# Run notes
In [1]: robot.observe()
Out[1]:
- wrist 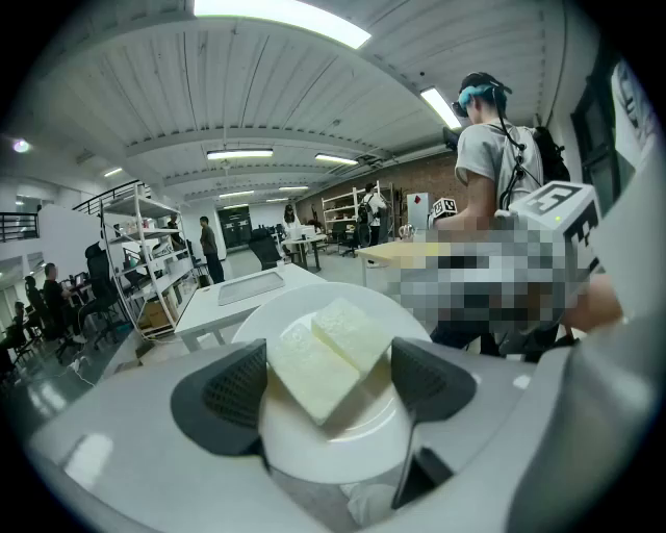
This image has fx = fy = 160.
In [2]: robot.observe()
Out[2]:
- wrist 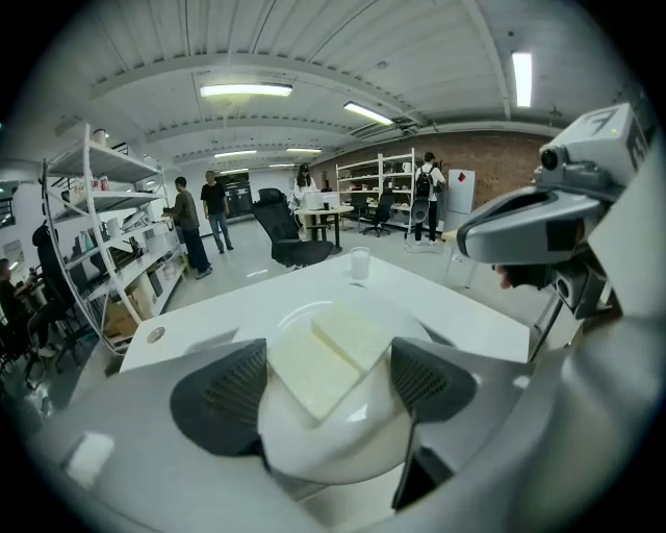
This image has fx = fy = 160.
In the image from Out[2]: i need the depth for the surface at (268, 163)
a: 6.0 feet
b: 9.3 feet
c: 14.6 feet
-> c
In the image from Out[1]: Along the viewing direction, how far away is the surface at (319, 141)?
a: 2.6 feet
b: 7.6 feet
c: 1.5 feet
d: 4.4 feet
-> b
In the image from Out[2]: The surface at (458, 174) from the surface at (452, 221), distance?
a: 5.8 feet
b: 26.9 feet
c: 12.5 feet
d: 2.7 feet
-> d
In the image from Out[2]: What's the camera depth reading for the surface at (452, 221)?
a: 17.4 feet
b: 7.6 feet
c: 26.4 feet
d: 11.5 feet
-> b
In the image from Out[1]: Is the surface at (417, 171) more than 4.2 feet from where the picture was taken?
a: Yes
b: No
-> a
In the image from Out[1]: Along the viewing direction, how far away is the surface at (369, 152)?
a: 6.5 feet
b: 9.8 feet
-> b
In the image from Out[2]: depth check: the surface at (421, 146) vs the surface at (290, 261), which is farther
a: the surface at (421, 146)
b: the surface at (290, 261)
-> a
